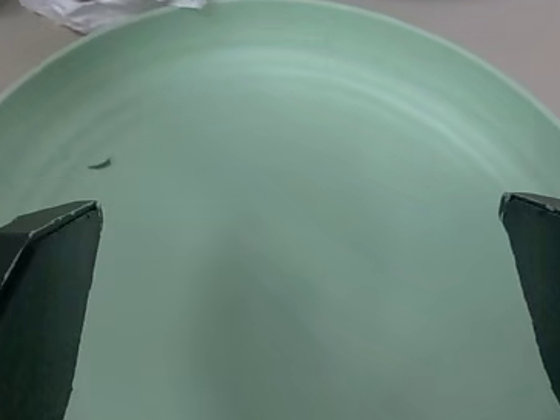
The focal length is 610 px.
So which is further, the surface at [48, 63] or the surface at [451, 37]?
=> the surface at [451, 37]
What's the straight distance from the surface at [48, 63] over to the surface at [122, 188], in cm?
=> approximately 4.1 centimeters
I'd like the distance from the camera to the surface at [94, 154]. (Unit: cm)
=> approximately 17.3 centimeters
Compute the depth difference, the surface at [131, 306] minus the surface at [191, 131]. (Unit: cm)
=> approximately -2.8 centimeters
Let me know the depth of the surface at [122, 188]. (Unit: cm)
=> approximately 17.3 centimeters
